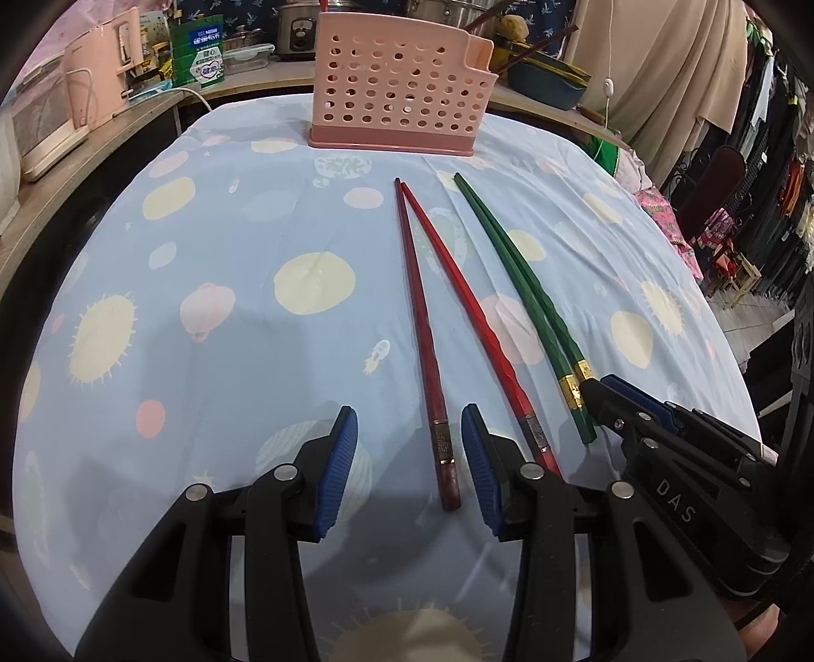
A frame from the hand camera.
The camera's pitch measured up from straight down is 35 degrees.
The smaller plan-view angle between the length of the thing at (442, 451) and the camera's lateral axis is 81 degrees.
